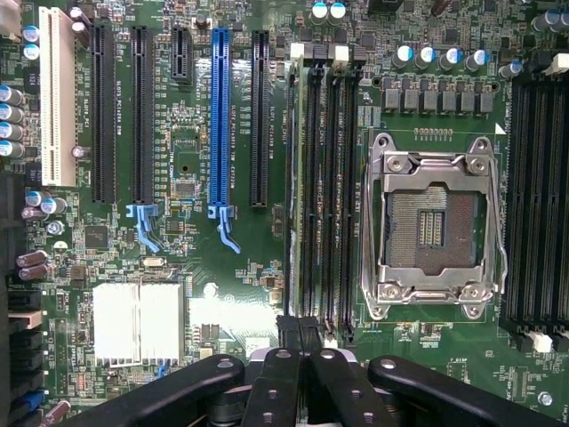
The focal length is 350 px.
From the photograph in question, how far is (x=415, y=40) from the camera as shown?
0.190m

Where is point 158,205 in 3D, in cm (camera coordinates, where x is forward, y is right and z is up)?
(18.9, -6.8, 0.7)

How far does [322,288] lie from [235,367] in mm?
102

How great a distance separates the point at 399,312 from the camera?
0.652 ft

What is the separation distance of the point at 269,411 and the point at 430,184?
0.153 m

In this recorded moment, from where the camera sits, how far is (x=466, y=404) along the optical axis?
8.2cm

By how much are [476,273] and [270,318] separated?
0.118m

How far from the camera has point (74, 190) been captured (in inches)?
7.36

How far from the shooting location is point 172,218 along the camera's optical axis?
190 millimetres

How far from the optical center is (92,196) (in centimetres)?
18.0

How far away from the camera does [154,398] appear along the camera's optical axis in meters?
0.082

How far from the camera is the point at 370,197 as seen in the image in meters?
0.192

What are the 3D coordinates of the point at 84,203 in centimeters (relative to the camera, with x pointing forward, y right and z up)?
(18.8, -10.7, 0.8)

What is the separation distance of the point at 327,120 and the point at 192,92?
7.4cm

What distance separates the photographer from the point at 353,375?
9.5 cm

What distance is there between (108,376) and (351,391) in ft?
0.537

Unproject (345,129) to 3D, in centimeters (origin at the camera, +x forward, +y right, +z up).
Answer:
(19.0, 3.3, 4.8)

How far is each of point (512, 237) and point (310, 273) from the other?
11.6 cm
